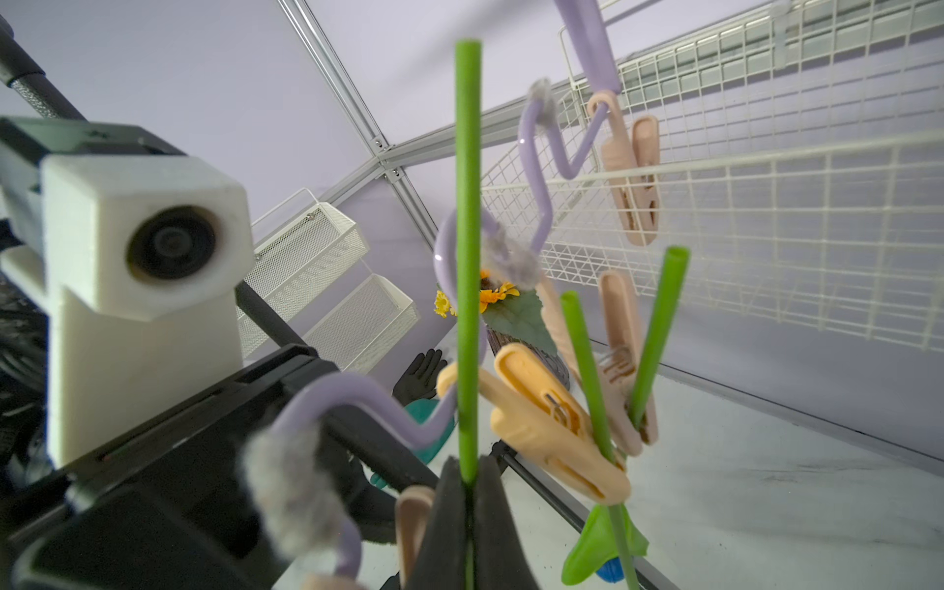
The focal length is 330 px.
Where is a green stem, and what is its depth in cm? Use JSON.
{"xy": [467, 47], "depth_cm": 5.6}
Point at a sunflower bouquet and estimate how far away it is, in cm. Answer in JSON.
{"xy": [509, 308], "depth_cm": 37.6}
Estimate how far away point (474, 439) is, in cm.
7.8
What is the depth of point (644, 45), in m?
0.26
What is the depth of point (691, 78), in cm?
23.7
